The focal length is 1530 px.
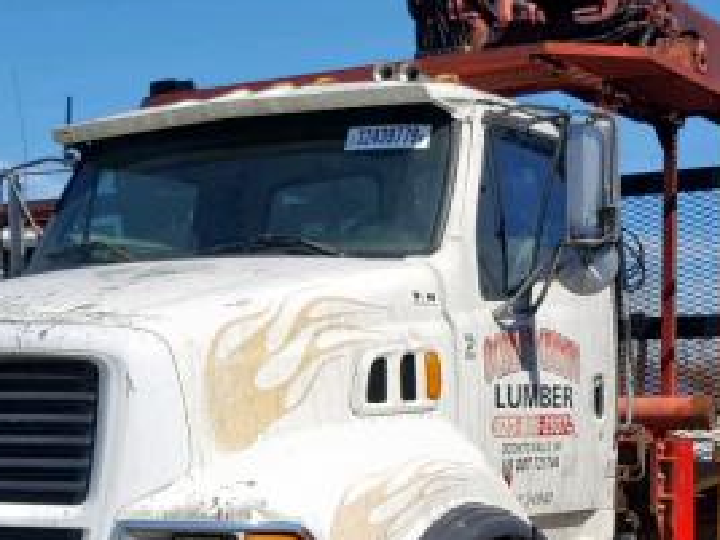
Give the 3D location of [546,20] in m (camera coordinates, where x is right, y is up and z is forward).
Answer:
(0.88, 1.17, 7.27)

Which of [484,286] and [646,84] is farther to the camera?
[646,84]

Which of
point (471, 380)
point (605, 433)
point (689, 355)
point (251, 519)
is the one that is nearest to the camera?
point (251, 519)

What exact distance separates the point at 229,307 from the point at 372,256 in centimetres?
86

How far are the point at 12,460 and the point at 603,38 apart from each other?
12.6 ft

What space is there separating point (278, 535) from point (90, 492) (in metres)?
0.54

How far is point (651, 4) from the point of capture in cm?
706

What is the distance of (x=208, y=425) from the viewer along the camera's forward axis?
13.6 feet

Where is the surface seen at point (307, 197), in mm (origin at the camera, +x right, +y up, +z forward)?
(-185, 254, 5416)

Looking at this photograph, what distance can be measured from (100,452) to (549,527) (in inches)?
89.3

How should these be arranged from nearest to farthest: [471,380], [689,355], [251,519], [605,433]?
[251,519] → [471,380] → [605,433] → [689,355]

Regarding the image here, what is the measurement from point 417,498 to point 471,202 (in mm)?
1282

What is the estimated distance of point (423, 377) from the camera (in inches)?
193

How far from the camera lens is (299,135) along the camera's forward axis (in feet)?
18.2

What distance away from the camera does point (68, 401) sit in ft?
13.8

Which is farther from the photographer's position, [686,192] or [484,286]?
[686,192]

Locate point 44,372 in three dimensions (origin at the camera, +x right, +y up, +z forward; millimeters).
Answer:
(-882, -285, 4247)

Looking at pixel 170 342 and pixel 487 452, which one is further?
pixel 487 452

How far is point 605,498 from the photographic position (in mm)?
6199

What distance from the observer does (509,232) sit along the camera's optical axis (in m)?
5.50

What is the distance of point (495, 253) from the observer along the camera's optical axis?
5.39 m

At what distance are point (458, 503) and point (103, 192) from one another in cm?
212

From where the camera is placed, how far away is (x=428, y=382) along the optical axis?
4.93 m
